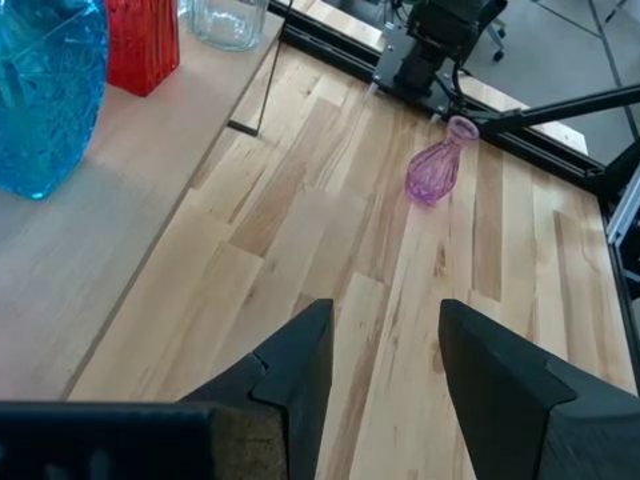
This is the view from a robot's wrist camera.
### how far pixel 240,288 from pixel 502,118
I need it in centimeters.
49.3

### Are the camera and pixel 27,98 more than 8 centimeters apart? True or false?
True

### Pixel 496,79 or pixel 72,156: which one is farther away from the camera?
pixel 496,79

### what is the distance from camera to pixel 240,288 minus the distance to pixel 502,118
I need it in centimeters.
-24.9

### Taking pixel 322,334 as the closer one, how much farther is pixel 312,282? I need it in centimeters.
34.3

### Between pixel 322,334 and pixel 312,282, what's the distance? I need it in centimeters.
34.4

